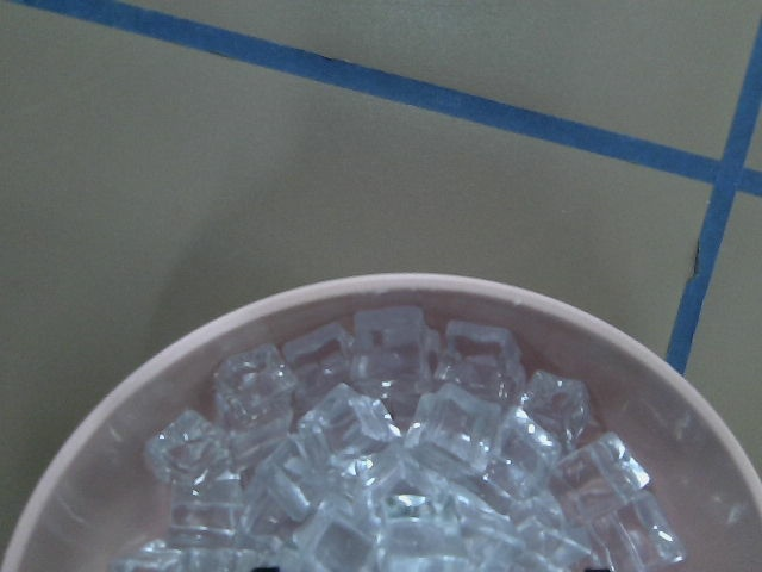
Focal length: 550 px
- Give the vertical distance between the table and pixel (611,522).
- roughly 0.054 m
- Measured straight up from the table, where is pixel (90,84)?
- roughly 0.000 m
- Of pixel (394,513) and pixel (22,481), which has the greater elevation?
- pixel (394,513)
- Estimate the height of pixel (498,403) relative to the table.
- roughly 0.053 m
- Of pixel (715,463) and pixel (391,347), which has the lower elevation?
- pixel (391,347)
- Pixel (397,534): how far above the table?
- roughly 0.066 m
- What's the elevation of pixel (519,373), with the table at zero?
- roughly 0.046 m
